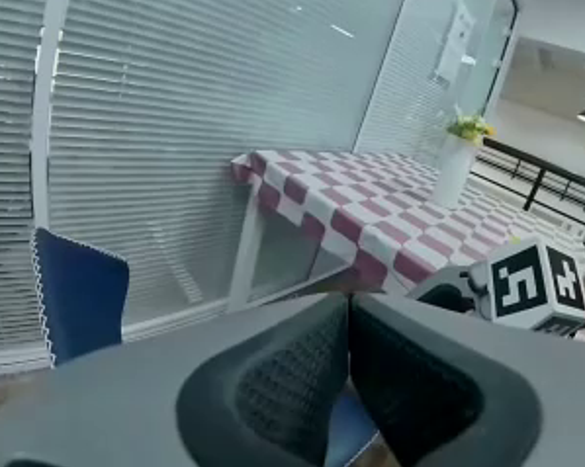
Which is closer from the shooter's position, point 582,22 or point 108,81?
point 108,81

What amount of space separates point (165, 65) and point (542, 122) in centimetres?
565.2

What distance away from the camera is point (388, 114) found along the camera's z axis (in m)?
1.32

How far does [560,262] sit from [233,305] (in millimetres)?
1176

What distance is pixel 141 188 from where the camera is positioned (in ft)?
2.63

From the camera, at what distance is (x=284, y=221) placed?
50.45 inches

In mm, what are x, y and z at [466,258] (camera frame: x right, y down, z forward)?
(410, 79, 647)

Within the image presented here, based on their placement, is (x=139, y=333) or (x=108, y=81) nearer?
(x=108, y=81)

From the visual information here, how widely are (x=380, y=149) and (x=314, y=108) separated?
57.8cm

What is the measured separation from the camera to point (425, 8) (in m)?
1.05

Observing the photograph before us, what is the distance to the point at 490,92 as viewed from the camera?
2305 millimetres

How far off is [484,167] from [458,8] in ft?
8.65

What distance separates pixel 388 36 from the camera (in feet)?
3.36

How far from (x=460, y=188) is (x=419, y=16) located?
2.945 ft

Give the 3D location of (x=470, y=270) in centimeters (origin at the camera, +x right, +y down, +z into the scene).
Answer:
(18.1, 4.7, 27.9)

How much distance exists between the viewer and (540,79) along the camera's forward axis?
11.148 ft

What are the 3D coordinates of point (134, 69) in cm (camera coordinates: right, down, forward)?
(-39.4, -36.1, 60.7)

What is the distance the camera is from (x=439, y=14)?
1.13m

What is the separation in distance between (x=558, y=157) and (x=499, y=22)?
3327mm

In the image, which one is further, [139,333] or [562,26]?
[562,26]

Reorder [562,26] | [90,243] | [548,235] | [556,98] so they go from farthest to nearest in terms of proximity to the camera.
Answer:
[556,98]
[562,26]
[548,235]
[90,243]

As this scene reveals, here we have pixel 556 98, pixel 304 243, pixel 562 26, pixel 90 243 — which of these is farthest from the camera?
pixel 556 98

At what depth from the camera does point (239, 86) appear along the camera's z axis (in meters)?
0.80
